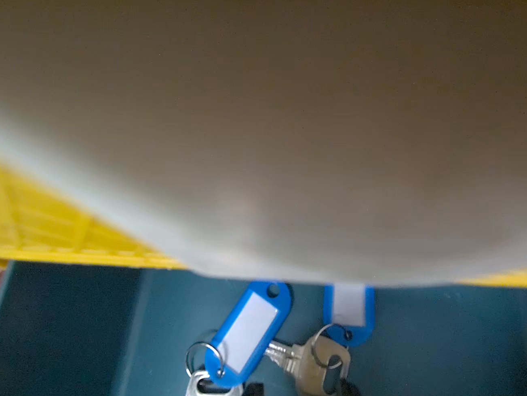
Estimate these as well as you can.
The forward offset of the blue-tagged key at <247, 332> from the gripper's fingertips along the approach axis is 3.4 cm.
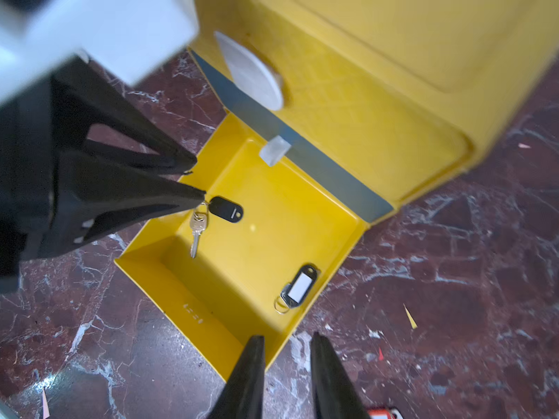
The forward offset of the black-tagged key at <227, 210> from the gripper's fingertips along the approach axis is 20.8 cm.
